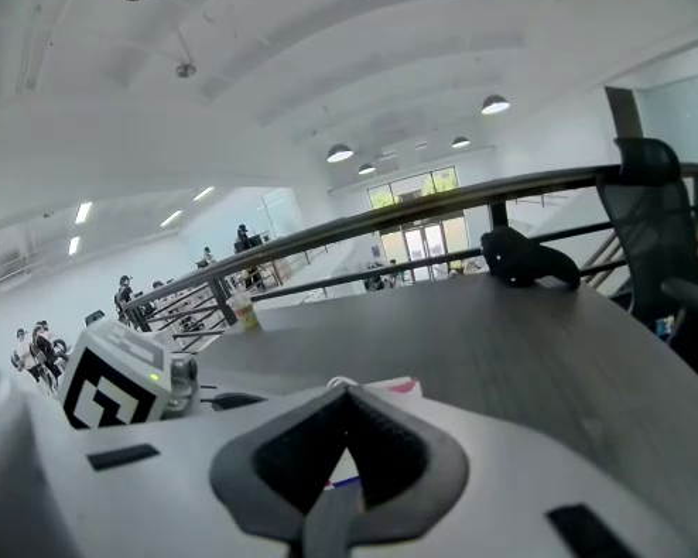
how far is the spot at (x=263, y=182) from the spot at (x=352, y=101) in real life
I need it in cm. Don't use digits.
two hundred sixty-seven centimetres

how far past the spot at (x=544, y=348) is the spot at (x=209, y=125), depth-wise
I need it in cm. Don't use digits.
two hundred fifty-two centimetres

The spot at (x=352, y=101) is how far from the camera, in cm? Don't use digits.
three hundred ninety-four centimetres

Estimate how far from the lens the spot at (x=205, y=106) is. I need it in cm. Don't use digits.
two hundred sixty-five centimetres

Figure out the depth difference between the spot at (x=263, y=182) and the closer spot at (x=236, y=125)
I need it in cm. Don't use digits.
eighty-three centimetres

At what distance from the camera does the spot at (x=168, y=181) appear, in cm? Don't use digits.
two hundred twenty-four centimetres

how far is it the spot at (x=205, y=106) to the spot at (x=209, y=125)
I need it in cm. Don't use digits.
thirty-five centimetres

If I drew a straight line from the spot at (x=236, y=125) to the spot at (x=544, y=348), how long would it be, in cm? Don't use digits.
four hundred ninety-nine centimetres

